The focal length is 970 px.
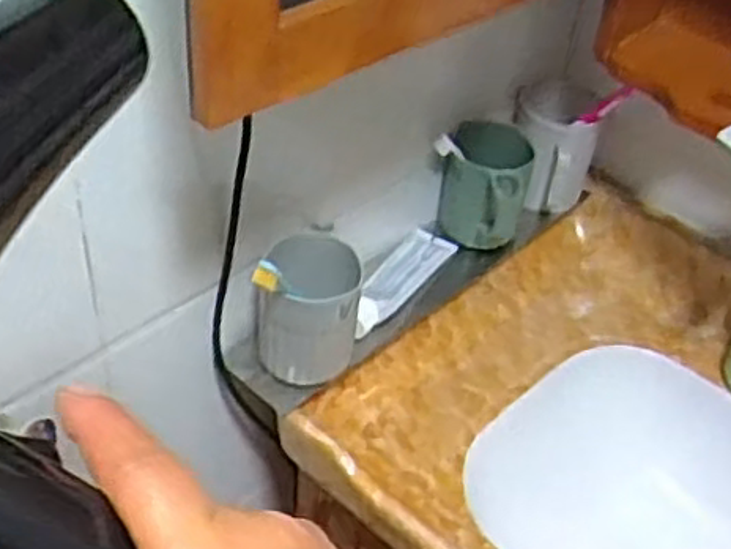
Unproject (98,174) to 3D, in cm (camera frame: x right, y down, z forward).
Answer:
(-18.5, -6.9, 67.4)

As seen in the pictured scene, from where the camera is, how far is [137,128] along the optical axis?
2.215ft

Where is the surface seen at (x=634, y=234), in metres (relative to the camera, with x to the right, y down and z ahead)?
(0.304, -0.045, 1.085)

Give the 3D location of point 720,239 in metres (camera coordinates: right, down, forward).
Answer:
(0.380, -0.038, 1.024)

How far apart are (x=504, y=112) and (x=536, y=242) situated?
6.20 inches

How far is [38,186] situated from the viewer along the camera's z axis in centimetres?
27.7

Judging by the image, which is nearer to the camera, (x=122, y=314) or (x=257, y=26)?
(x=257, y=26)

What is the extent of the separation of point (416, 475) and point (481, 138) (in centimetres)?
34.2

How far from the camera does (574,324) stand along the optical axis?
1041mm

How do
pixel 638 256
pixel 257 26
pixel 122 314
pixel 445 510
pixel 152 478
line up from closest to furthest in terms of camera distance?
pixel 152 478, pixel 257 26, pixel 122 314, pixel 445 510, pixel 638 256

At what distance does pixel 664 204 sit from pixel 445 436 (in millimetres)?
399

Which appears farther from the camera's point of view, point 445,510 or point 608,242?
point 608,242

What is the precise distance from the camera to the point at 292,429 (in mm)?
839

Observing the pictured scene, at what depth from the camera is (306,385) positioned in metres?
0.84

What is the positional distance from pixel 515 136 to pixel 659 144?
0.22 m

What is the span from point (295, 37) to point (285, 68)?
18mm

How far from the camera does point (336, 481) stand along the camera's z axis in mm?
816

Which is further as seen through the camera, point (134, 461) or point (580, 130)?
point (580, 130)

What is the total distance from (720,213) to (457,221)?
28.8 centimetres

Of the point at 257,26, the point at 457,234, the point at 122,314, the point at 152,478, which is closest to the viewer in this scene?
the point at 152,478

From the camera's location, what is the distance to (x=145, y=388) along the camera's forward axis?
2.621 ft

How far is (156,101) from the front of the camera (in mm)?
669

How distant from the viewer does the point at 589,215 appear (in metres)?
1.11
